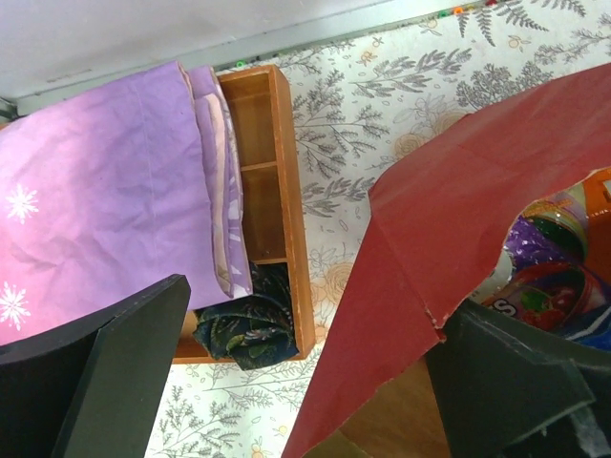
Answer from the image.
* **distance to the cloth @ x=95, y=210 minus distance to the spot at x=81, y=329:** 22.9 centimetres
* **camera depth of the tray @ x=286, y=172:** 32.4 centimetres
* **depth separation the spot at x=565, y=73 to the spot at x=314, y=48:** 5.0 centimetres
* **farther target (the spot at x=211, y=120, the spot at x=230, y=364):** the spot at x=230, y=364
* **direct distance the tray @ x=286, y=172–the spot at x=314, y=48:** 13.8 centimetres
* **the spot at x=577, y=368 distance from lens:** 6.0 centimetres
